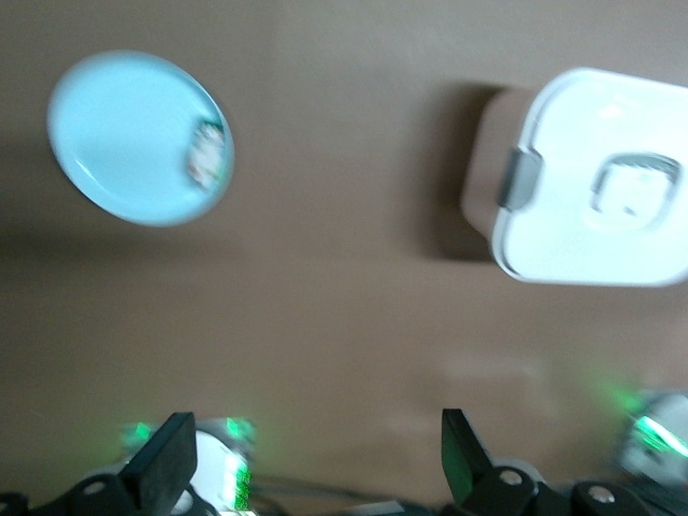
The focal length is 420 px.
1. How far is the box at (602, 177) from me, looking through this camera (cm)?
46.8cm
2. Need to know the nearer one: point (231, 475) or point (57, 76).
point (57, 76)
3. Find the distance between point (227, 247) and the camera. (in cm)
55.8cm
